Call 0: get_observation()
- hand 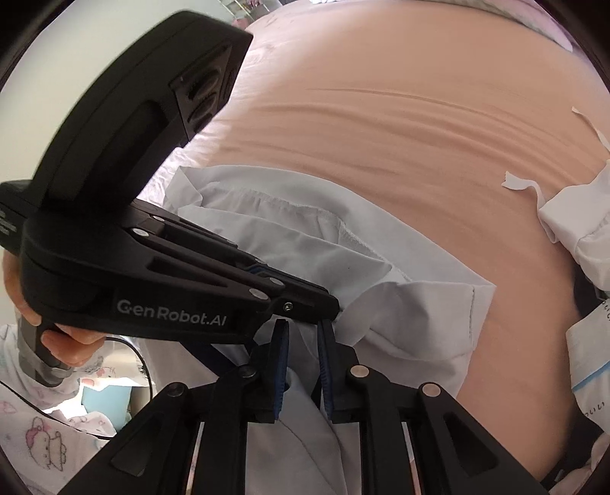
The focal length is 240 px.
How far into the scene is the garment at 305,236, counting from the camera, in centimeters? 15.9
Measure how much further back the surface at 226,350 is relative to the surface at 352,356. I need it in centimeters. 4.0
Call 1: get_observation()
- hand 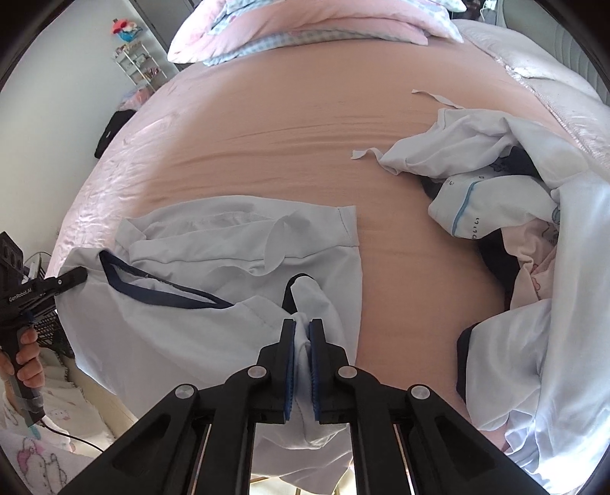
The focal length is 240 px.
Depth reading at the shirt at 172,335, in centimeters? 14.3
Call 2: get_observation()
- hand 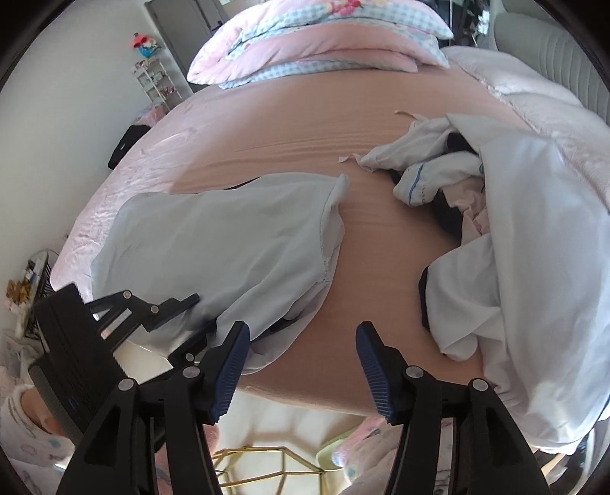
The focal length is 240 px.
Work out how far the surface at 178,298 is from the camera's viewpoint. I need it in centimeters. 20.0
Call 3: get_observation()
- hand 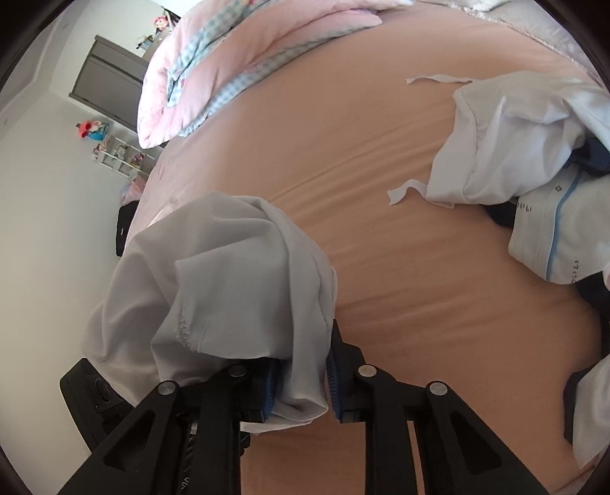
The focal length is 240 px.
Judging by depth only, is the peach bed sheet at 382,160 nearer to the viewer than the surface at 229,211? no
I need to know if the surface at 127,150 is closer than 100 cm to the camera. no
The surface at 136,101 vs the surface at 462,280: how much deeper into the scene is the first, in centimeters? 145.4
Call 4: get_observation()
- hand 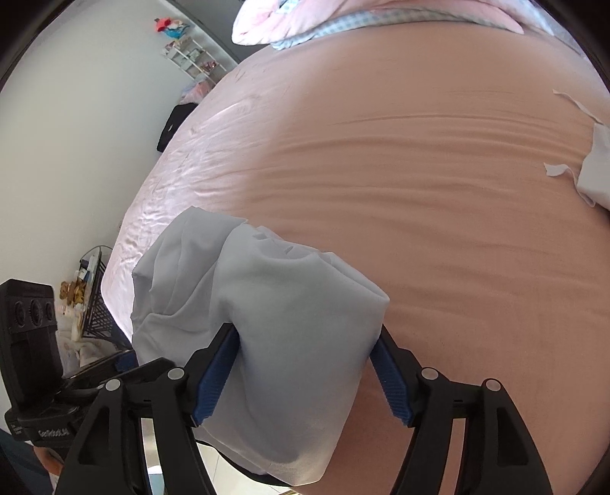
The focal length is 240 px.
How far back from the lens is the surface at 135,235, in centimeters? 50.9
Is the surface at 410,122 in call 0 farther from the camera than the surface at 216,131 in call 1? no
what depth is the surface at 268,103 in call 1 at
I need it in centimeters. 33.7
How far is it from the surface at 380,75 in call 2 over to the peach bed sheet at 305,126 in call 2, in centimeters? 38.0
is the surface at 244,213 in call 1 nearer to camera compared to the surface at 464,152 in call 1 no
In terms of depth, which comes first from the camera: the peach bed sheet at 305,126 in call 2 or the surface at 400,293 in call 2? surface at 400,293 in call 2
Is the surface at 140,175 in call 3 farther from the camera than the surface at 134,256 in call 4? yes
